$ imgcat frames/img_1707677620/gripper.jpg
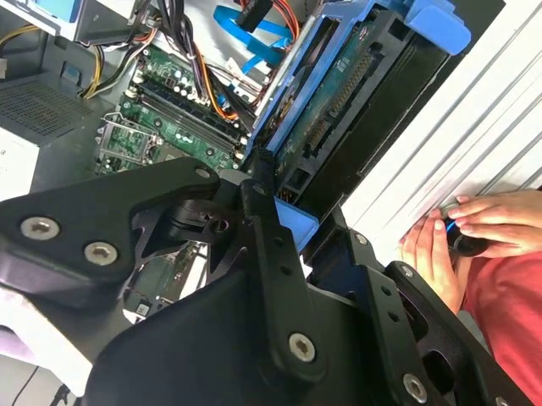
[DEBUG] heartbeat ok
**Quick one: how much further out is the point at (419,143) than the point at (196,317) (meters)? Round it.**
around 0.37 m

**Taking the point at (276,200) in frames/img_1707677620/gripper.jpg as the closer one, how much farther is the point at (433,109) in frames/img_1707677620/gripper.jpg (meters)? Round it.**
around 0.30 m

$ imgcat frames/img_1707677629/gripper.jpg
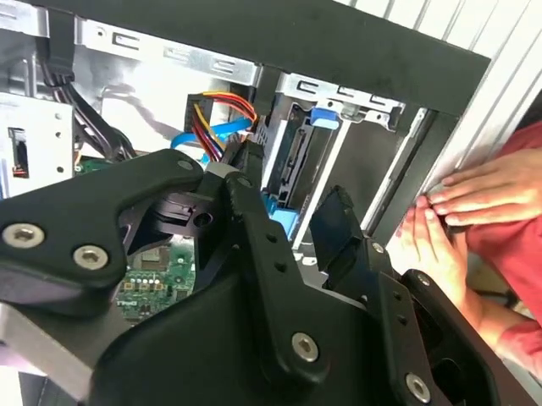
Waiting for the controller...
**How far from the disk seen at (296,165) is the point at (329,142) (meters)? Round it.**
around 0.03 m

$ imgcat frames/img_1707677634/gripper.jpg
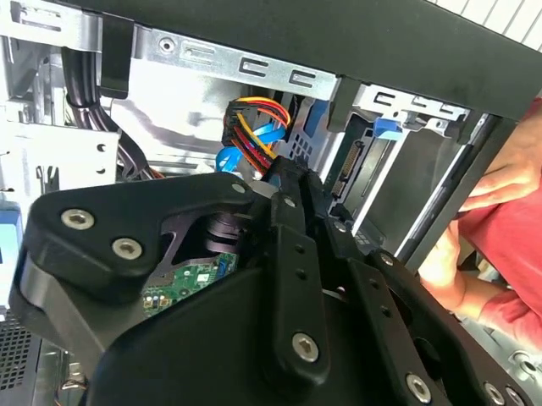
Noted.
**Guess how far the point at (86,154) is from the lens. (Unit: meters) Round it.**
around 0.13 m

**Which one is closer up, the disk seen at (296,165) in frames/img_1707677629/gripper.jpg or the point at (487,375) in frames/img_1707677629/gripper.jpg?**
the point at (487,375) in frames/img_1707677629/gripper.jpg

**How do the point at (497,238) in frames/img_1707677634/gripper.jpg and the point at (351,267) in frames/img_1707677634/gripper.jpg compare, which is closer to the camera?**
the point at (351,267) in frames/img_1707677634/gripper.jpg

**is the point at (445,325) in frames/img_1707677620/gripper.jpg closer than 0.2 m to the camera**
yep

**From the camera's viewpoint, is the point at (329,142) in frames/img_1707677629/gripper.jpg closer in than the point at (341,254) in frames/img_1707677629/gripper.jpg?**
nope

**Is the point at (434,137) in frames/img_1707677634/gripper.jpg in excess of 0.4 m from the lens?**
nope

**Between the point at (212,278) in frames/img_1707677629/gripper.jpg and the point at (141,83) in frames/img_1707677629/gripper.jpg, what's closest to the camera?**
the point at (212,278) in frames/img_1707677629/gripper.jpg

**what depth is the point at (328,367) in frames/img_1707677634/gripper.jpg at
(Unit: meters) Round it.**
around 0.06 m

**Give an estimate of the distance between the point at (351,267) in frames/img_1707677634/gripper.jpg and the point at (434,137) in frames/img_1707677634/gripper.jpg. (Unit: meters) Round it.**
around 0.17 m

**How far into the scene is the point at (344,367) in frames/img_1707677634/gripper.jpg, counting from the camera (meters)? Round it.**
around 0.07 m

